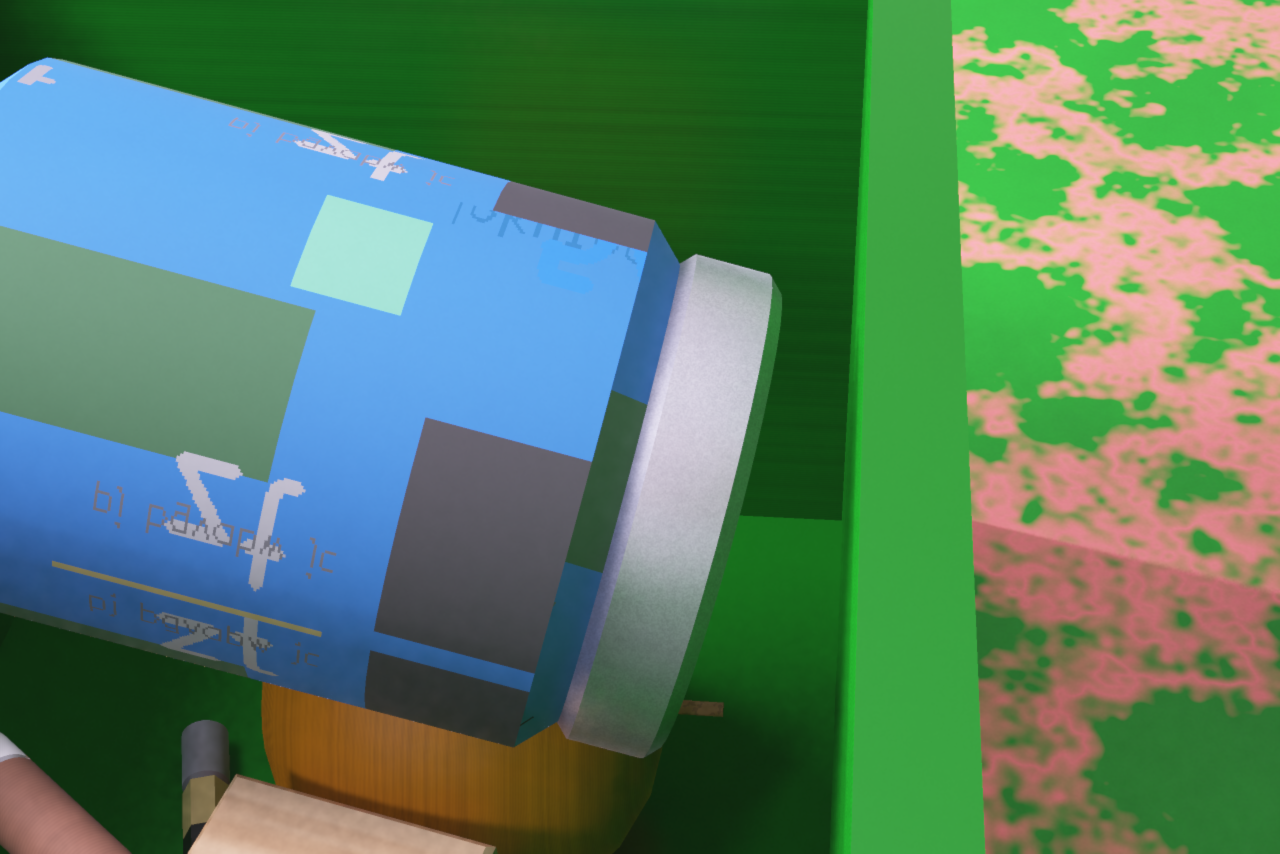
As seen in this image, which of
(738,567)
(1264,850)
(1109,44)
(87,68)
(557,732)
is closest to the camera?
(87,68)

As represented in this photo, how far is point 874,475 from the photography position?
0.184m

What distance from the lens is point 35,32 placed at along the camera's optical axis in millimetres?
361

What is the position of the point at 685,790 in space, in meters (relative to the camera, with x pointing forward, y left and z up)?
(0.365, -0.009, -0.071)

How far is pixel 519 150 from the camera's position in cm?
36.7

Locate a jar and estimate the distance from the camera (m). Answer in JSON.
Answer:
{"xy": [362, 415], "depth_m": 0.231}

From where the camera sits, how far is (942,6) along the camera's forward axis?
25.7 cm

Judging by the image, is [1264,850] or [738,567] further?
[738,567]

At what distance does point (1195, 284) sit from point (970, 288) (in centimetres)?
5.9

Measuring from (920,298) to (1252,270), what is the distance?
0.318 m

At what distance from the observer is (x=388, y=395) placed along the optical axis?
0.759 ft

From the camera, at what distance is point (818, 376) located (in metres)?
0.395

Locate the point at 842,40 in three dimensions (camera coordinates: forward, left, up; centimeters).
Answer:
(34.4, -3.7, 7.1)

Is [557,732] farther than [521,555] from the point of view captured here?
Yes

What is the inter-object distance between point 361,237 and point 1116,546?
233 mm

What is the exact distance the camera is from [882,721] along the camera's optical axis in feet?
0.525

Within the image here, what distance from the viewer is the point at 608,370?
0.771ft

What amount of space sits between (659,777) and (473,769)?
78mm
